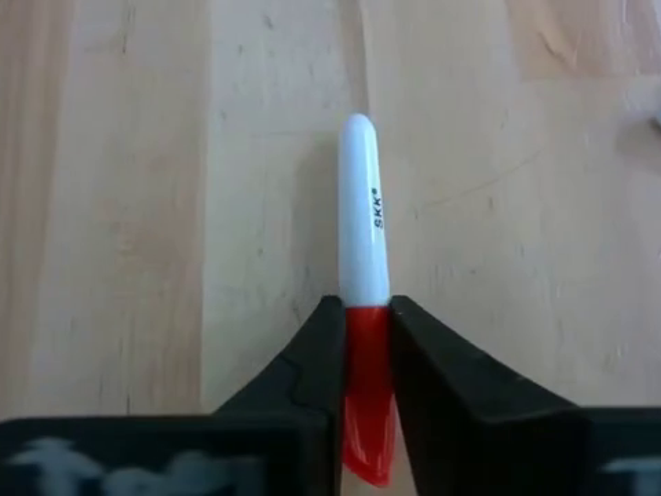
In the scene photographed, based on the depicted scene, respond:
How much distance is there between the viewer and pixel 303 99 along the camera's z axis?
0.115m

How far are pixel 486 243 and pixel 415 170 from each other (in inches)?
0.97

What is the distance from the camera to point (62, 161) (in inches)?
4.49

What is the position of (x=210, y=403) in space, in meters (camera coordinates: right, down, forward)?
(-0.027, 0.035, 0.100)

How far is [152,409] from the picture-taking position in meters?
0.100

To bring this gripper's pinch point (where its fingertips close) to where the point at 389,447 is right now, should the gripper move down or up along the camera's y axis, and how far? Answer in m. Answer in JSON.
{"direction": "down", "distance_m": 0.024}

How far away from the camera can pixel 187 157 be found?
0.371ft

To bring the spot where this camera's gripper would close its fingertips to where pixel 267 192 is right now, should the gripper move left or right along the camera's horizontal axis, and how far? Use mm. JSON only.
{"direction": "left", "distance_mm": 26}

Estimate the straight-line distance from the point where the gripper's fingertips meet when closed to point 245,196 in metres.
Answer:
0.044

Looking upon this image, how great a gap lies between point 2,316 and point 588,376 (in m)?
0.136

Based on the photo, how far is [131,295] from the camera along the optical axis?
106 millimetres

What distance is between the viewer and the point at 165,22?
0.122 meters

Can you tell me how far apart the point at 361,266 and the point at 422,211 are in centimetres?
2.1

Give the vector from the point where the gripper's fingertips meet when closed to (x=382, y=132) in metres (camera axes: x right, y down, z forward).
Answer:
(0.002, -0.047, 0.004)

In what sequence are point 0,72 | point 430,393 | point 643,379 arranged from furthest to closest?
point 0,72 → point 643,379 → point 430,393

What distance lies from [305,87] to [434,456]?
0.090 meters

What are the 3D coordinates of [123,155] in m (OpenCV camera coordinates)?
(-0.053, -0.024, 0.114)

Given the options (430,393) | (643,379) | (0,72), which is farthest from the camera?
(0,72)

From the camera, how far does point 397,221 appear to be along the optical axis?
0.108 m

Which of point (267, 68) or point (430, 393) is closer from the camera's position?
point (430, 393)

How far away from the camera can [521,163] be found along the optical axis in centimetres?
11.0

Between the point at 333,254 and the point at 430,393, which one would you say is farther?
the point at 333,254

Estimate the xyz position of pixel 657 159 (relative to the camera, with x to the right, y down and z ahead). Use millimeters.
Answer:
(81, -22, 109)

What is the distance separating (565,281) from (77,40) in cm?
14.1

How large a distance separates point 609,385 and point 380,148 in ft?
0.246

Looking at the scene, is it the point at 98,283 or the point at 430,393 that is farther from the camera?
the point at 98,283

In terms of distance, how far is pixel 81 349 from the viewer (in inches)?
4.07
